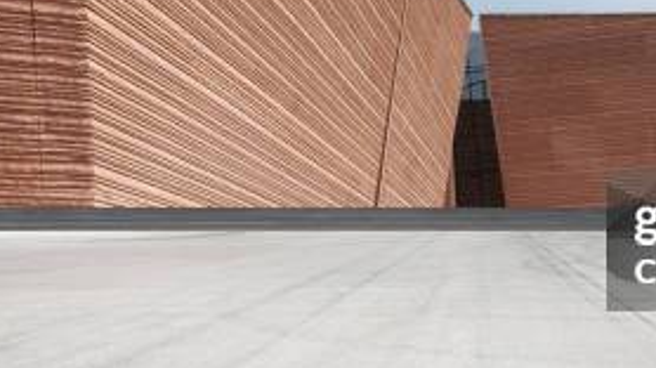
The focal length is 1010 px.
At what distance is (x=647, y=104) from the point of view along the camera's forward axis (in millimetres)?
34787

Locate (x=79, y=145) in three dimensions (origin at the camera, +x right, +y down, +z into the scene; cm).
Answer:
(-336, -56, 1445)

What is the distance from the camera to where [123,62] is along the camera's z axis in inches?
597

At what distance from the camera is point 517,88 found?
34843mm

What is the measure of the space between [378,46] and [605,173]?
38.3ft

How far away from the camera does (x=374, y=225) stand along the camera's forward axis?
77.4 ft

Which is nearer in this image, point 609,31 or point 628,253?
point 628,253

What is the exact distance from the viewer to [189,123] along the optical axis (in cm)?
1751

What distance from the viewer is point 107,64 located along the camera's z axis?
579 inches

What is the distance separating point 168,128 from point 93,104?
2395 millimetres

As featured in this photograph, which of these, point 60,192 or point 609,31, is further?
point 609,31

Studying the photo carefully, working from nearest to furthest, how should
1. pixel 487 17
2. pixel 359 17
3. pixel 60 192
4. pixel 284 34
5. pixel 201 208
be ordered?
pixel 60 192 → pixel 201 208 → pixel 284 34 → pixel 359 17 → pixel 487 17

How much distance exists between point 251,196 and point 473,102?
1201 inches

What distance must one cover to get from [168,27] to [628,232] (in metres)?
8.32

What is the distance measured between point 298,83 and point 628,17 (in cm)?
1585

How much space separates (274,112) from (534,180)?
665 inches

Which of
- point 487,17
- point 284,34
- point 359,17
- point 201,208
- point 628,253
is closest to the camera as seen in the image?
point 628,253

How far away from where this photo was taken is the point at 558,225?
2663cm

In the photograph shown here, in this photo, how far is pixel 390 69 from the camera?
30.2 metres

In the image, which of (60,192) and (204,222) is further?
(204,222)

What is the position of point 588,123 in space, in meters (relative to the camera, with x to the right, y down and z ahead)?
(9.27, -2.11, 35.09)

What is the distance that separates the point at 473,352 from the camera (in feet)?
13.5

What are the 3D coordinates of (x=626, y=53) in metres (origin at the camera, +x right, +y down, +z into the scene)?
(10.37, -4.53, 33.98)
